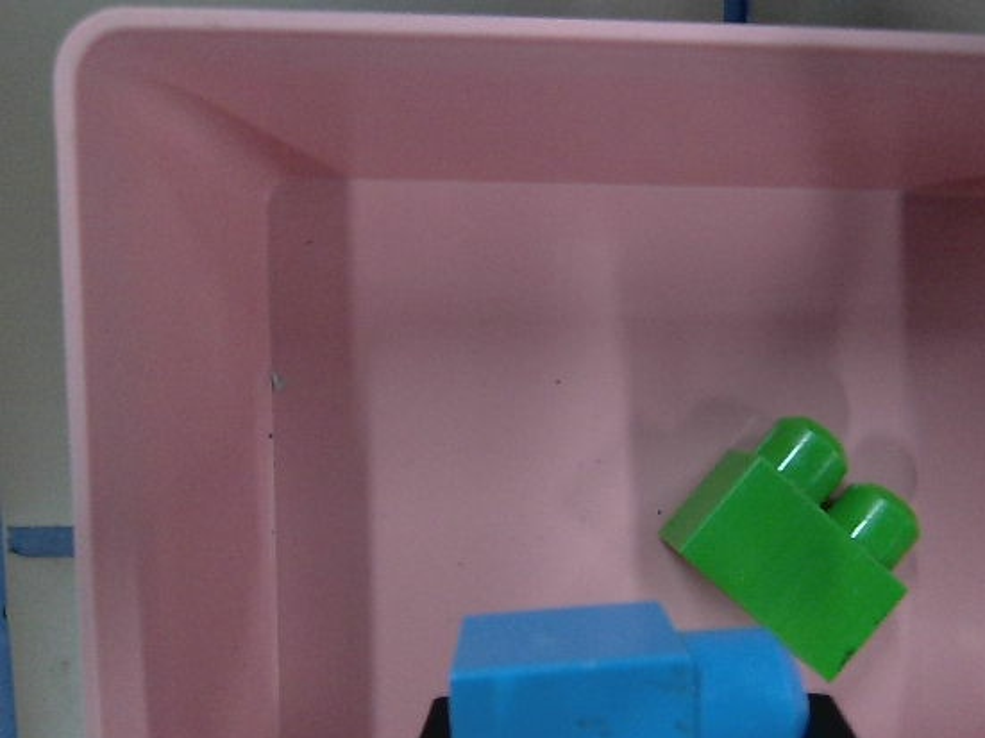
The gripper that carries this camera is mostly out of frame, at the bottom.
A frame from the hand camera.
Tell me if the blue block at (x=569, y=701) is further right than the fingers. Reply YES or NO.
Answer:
NO
